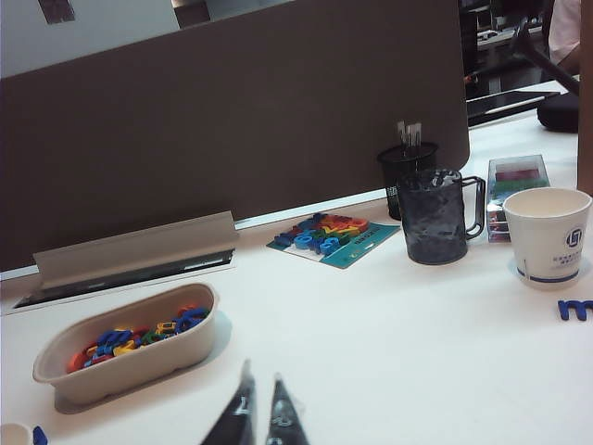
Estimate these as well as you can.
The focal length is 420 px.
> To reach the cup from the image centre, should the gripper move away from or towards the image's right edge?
Towards.
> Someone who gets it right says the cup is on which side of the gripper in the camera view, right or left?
Right.
